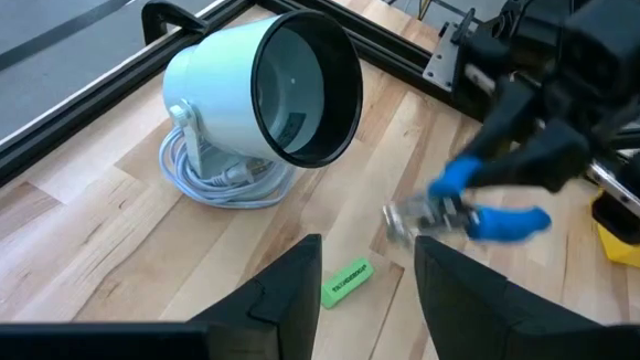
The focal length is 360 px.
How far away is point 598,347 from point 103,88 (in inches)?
18.00

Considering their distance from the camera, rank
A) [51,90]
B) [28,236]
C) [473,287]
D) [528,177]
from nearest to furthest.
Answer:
[473,287], [528,177], [28,236], [51,90]

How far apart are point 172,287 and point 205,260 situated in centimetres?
3.6

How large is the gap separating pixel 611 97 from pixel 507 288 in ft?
0.720

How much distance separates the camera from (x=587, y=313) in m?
0.384

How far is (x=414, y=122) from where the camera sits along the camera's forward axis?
0.494m

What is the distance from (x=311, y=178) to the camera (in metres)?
0.406

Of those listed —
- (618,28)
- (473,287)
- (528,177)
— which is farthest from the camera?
(528,177)

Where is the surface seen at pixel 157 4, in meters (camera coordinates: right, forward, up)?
(-0.200, 0.450, 0.216)

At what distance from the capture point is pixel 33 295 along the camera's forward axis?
29.0 cm

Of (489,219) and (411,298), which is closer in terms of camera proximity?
(489,219)

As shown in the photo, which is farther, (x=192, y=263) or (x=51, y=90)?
(x=51, y=90)

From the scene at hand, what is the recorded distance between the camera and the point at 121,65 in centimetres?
41.6

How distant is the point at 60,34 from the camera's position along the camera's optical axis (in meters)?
1.621

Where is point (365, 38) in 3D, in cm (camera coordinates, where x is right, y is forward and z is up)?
(7.4, 57.3, 22.7)

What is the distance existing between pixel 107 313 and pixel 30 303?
0.057 meters

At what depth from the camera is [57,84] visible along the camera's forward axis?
1478 mm

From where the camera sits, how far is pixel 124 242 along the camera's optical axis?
326mm

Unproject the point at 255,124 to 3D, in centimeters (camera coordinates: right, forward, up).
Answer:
(-4.1, 23.0, 3.5)

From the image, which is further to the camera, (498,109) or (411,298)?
(411,298)

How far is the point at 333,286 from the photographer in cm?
33.4

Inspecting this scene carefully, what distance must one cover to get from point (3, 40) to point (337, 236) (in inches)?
73.81

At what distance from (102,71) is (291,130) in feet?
5.159
